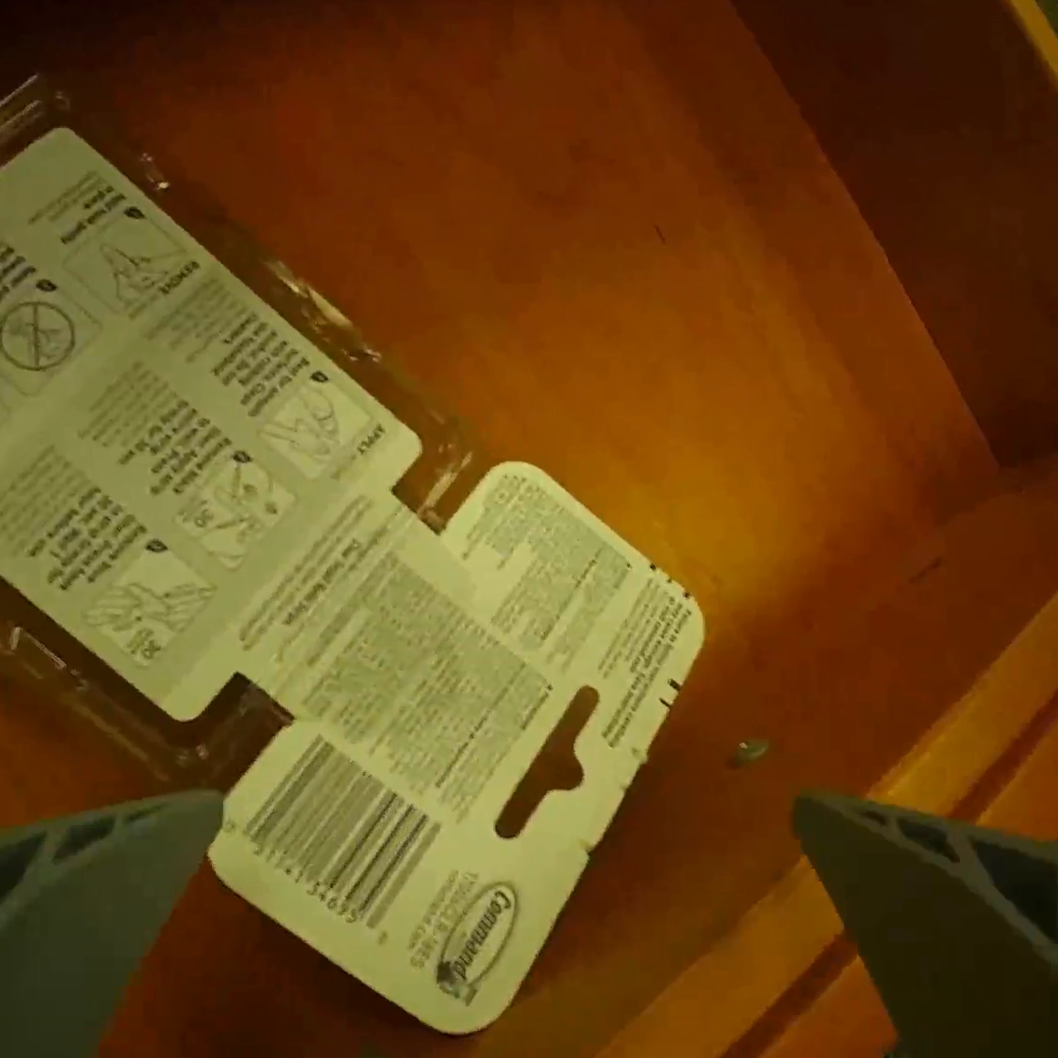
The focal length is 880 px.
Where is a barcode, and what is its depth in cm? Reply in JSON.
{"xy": [333, 822], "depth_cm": 14.8}
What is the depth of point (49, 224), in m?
0.150
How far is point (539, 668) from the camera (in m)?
0.170
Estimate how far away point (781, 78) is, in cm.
27.2
